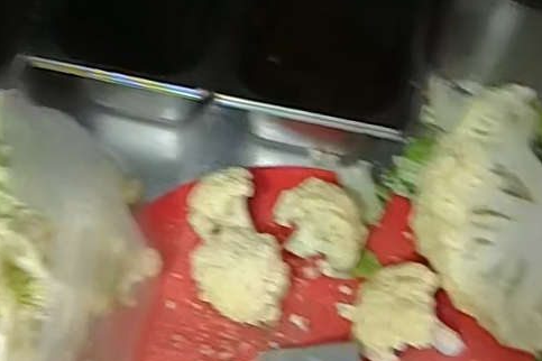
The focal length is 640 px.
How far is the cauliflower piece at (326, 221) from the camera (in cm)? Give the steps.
Endpoints: (278, 197), (364, 248)
Real size ~ 8.7 cm
Size in pixels = sqrt((364 - 278)**2 + (248 - 197)**2) = 100 px
Depth = focal length * real size / size in pixels = 640 * 8.7 / 100 = 55.7 cm
